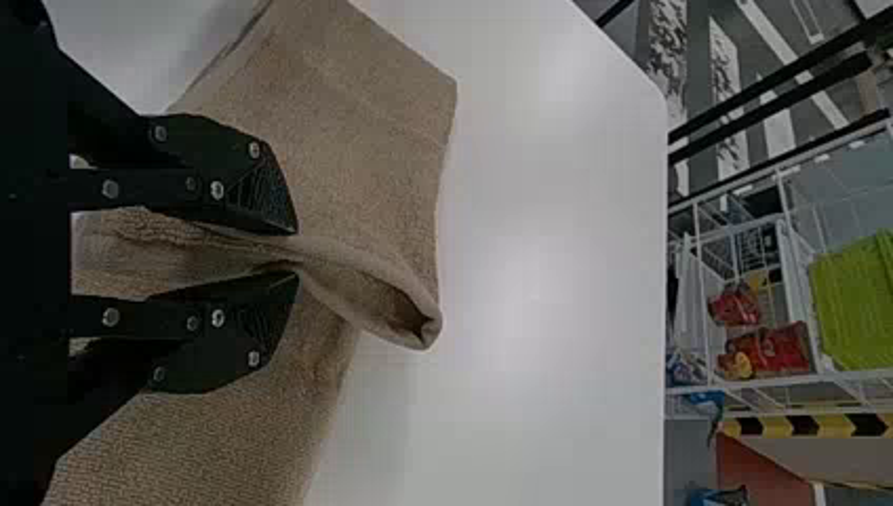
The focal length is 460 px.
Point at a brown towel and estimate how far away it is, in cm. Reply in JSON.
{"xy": [316, 83], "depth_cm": 34.2}
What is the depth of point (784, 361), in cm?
129.1
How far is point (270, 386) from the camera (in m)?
0.257
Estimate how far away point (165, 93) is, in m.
0.288
